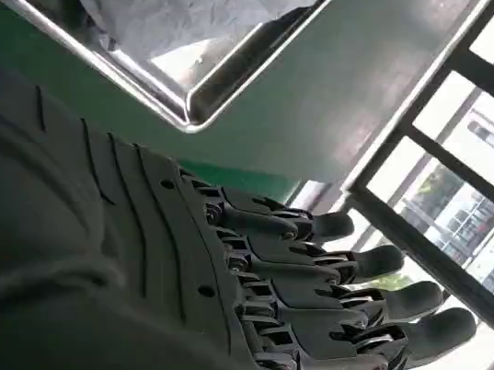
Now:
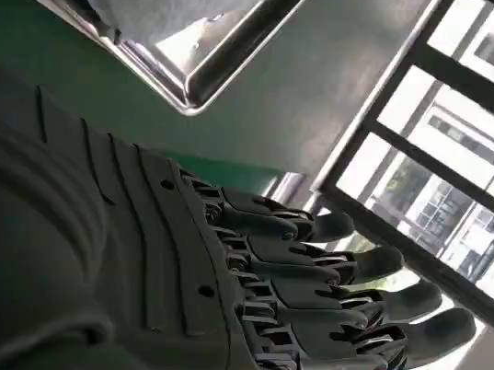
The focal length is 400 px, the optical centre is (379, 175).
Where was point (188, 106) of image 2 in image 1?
[188, 123]
